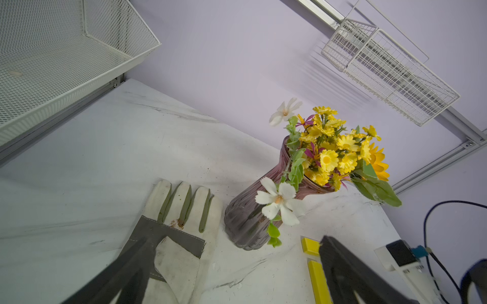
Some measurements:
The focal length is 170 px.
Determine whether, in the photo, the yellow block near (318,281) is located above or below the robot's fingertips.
below
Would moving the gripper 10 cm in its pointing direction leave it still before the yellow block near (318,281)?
yes
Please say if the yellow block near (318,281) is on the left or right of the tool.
right
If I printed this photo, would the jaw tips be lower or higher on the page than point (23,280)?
higher
